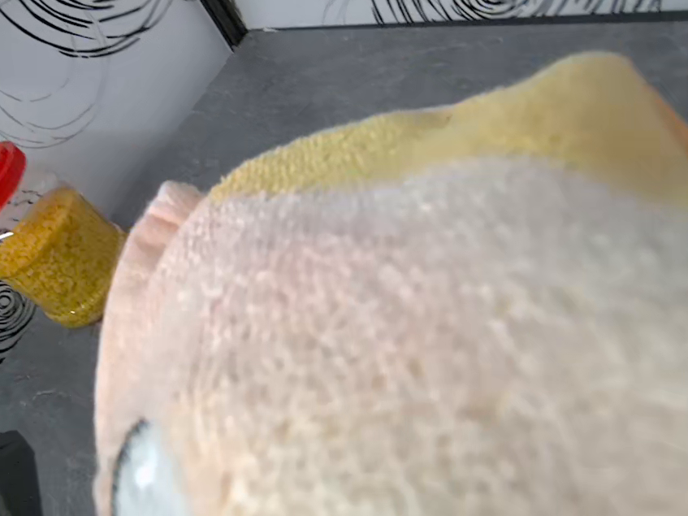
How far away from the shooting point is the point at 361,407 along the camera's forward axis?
5.4cm

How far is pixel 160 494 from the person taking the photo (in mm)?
60

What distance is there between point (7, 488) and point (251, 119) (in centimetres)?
57.8

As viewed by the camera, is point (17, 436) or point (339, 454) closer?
point (339, 454)

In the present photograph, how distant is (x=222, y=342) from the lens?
0.062 m

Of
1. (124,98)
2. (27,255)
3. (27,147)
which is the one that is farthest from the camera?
(124,98)

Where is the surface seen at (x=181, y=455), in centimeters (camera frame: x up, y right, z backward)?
(-2.1, -1.8, -5.8)

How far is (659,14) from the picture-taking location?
0.543 metres

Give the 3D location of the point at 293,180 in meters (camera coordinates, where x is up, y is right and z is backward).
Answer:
(0.010, -0.007, -0.073)

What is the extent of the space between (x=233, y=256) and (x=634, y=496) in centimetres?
4.5

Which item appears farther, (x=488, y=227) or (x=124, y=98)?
(x=124, y=98)

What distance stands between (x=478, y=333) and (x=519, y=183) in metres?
0.018

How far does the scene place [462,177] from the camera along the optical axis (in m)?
0.066

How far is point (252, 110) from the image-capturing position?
720 millimetres

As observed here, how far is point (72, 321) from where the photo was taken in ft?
1.996

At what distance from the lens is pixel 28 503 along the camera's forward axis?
0.635ft

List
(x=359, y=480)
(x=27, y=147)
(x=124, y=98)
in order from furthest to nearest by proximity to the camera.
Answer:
(x=124, y=98) → (x=27, y=147) → (x=359, y=480)

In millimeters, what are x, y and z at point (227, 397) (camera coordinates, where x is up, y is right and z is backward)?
(-14, -13, -58)

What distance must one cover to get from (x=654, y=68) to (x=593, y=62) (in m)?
0.486

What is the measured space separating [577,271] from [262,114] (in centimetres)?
68.3

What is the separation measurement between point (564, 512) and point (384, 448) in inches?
0.62

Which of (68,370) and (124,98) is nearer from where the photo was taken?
(68,370)

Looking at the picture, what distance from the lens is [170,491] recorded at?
0.059 m
